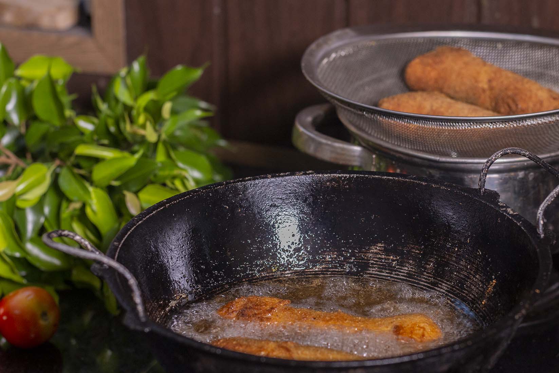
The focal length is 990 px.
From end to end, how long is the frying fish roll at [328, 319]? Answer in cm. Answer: It measures roughly 13.8 cm.
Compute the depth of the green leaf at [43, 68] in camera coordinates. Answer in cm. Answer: Depth: 86.6 cm.
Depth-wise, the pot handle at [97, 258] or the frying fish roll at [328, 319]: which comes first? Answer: The nearer one is the pot handle.
